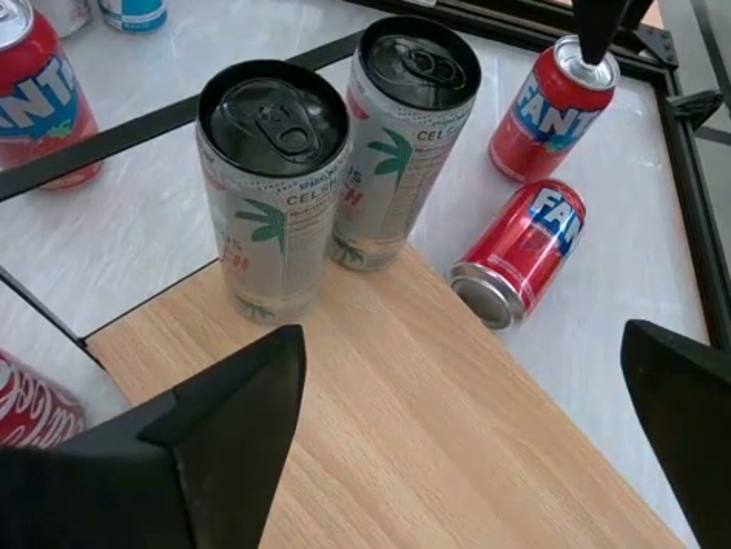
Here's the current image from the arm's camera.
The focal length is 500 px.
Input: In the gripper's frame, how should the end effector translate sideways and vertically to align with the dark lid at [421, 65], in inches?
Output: left by 0.3 inches, then up by 2.5 inches
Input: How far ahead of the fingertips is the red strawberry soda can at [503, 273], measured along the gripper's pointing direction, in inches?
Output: 8.8 inches
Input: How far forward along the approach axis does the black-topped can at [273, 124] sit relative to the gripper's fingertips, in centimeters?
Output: 9.5 centimeters
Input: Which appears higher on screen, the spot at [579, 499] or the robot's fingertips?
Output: the robot's fingertips
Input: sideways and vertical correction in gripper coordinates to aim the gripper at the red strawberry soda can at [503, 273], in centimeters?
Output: right by 4.8 centimeters, then down by 6.7 centimeters
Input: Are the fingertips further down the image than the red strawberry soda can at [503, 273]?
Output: yes
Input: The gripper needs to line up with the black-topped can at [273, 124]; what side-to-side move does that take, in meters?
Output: left by 0.063 meters
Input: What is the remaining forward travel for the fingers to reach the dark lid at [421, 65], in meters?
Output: 0.138 meters
